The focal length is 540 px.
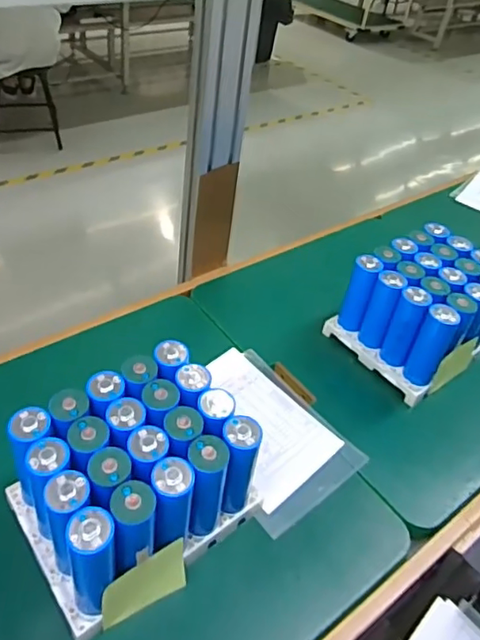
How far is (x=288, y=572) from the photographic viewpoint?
2.078 feet

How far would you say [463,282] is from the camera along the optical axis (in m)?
0.805

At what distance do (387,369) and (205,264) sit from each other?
34.7 centimetres

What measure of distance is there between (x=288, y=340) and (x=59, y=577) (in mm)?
459

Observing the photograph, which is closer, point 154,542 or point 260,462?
point 154,542

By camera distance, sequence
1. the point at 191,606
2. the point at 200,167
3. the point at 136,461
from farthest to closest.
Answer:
the point at 200,167 → the point at 191,606 → the point at 136,461

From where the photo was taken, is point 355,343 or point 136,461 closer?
point 136,461

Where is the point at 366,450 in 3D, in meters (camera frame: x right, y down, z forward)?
(0.161, 0.158, 0.754)

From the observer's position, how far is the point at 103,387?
58.2 cm

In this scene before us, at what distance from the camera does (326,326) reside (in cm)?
89.9

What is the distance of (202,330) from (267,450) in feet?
0.733

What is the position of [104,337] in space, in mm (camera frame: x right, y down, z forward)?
(-213, 17, 834)

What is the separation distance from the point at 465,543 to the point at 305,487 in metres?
0.188

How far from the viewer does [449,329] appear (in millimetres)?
737

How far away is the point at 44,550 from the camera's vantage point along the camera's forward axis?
0.585 meters

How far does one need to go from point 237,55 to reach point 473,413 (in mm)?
633

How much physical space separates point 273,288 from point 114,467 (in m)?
0.517

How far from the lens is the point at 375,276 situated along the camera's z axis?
800mm

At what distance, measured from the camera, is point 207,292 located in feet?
3.102

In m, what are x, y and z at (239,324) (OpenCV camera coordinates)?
(-0.005, -0.005, 0.892)

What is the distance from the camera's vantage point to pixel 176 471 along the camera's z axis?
20.68 inches

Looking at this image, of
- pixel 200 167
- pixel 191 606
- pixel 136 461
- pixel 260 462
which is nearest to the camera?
pixel 136 461

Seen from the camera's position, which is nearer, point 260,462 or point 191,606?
point 191,606
